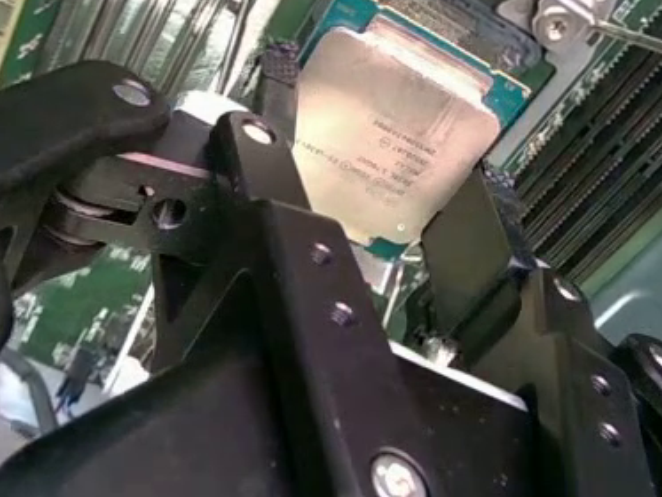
Checking: how far is the spot at (290, 112) from the spot at (646, 178), in centimeters?
About 10.9cm
How far off is the spot at (364, 9) from the spot at (565, 410), in centimeters?
About 8.4cm
For this image, determine the depth of the spot at (655, 366). Use centimeters.
About 11.3cm
Please tell me the depth of the spot at (577, 78) as seen from the camera. Use centimeters.
About 16.9cm
Along the viewing direction, how far away is the spot at (290, 112), in centimeters?
About 12.5cm
Looking at this photo, what's the depth of the spot at (501, 382), in centimeters?
About 10.9cm
Tell me how far into the scene the spot at (565, 410) sits, measured from the camera. Use centimeters.
About 8.8cm
